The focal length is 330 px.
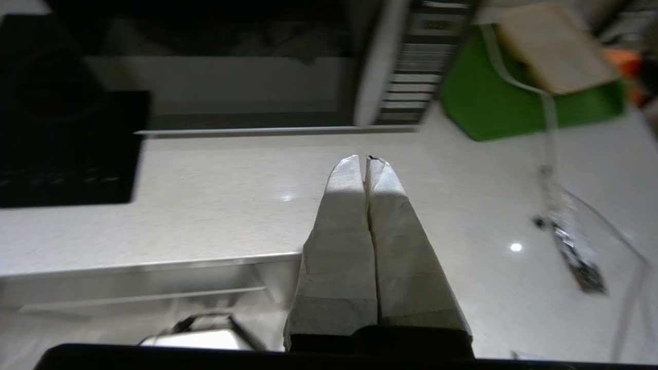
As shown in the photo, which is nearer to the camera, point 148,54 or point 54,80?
point 148,54

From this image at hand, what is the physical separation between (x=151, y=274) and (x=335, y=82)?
1.288 feet

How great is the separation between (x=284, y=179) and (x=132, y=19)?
291 mm

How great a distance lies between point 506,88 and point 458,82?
96 mm

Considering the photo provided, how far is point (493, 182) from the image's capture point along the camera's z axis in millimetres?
591

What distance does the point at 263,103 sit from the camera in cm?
51.4

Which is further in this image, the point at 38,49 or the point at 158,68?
the point at 38,49

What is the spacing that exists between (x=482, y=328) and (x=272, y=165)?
0.414 meters

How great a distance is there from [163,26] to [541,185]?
63.3cm

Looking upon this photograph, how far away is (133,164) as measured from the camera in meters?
0.535

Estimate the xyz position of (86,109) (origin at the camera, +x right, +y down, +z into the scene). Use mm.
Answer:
(-426, -132, 576)

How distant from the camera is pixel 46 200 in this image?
0.504m

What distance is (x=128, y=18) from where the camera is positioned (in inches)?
14.51

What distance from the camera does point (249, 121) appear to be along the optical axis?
1.765 feet

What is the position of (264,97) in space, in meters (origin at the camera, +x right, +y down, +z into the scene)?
(-0.099, -0.133, 0.503)

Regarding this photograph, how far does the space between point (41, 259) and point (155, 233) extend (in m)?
0.156

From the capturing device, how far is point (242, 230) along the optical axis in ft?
1.667

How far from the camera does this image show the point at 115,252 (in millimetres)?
481

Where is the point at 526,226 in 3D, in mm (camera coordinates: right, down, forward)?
(333, 71, 556)

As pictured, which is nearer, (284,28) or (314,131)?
(284,28)

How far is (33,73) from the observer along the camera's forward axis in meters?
0.605
